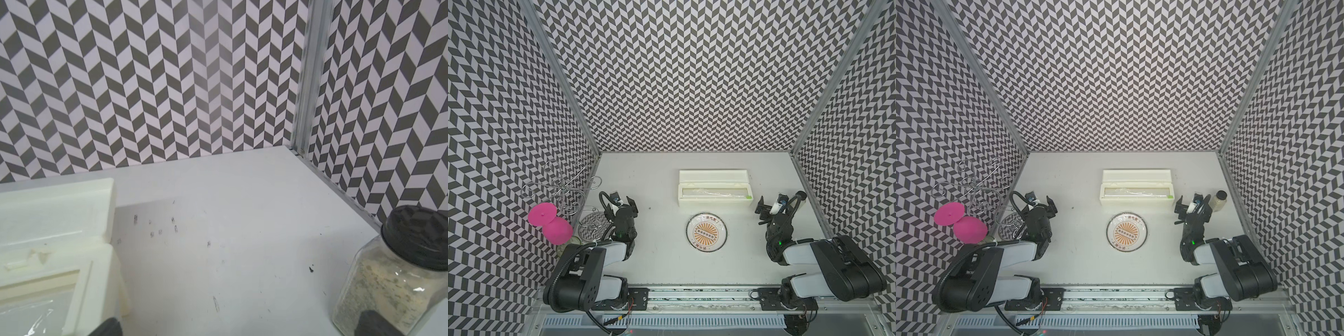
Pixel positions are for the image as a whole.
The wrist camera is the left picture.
Input: The gripper must shift which way to line up with the black lid at column 426, row 238, left or right?
Output: right
